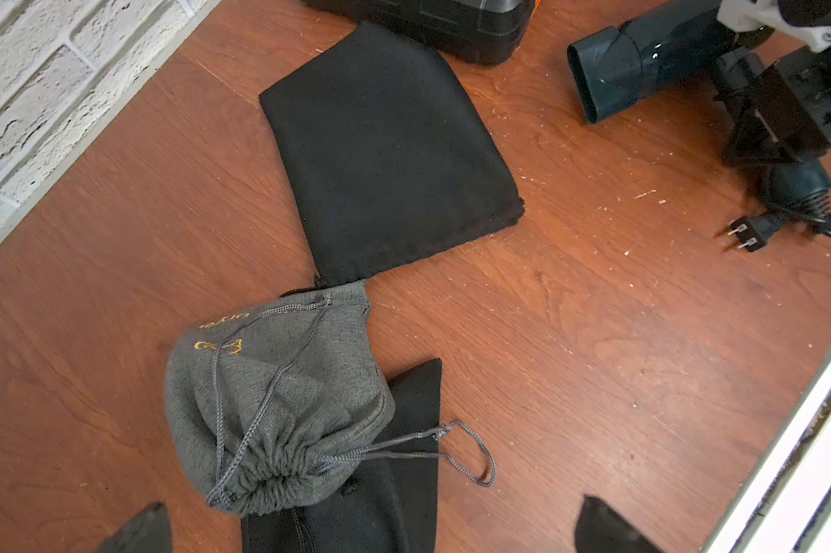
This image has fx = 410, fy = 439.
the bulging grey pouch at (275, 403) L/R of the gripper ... Left.
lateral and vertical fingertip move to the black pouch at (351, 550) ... Left 0.017 m and down 0.190 m.
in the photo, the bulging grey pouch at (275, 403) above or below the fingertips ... Above.
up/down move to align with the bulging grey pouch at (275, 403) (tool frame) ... Down 0.076 m.
